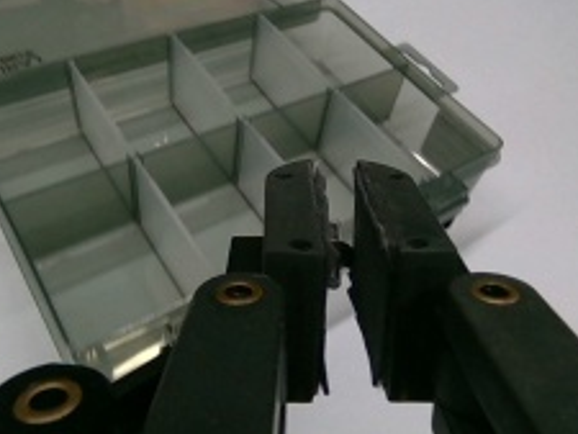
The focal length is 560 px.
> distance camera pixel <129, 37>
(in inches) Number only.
12.1
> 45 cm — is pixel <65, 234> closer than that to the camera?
yes
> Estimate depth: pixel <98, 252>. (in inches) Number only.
9.0
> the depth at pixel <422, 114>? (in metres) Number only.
0.277
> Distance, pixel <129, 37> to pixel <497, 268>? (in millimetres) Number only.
226
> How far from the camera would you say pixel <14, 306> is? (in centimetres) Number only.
20.9
